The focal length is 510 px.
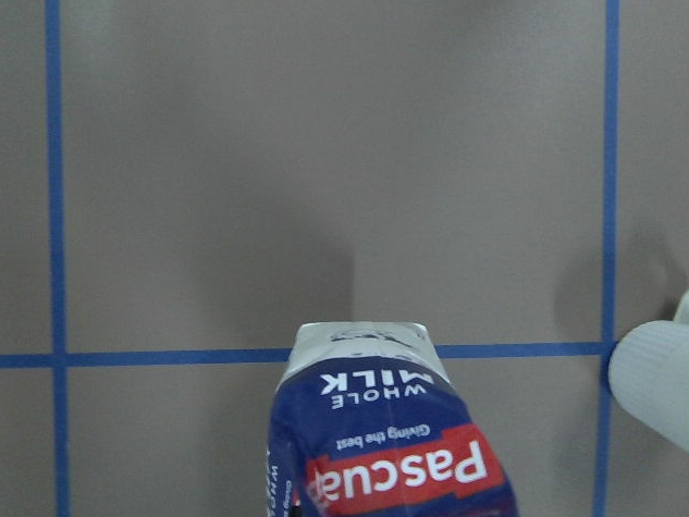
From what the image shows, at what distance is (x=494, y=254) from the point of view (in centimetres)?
37.1

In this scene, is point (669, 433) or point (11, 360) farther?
point (11, 360)

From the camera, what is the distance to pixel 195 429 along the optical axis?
0.37 metres

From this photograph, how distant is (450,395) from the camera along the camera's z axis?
163 millimetres

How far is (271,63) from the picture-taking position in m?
0.36

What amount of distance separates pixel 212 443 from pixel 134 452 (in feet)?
0.18

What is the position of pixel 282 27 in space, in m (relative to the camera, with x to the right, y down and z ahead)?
(-0.043, -0.161, 0.355)

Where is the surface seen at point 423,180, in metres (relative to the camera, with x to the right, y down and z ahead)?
(0.057, -0.057, 0.366)

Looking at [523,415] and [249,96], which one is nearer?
[249,96]

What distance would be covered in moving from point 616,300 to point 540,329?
62 millimetres

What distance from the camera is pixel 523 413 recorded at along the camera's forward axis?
1.244 ft

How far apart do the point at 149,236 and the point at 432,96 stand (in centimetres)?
22.4

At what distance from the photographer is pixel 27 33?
1.135ft

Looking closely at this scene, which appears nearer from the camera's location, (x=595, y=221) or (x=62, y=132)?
(x=62, y=132)

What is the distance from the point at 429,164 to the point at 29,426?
34.1cm

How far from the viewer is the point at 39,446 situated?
0.36m

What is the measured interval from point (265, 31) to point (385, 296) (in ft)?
0.68

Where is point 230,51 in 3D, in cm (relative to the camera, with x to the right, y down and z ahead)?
(-8.0, -14.4, 35.4)

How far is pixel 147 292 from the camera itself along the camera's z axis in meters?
0.36

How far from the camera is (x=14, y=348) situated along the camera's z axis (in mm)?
356

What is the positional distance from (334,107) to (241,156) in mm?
75
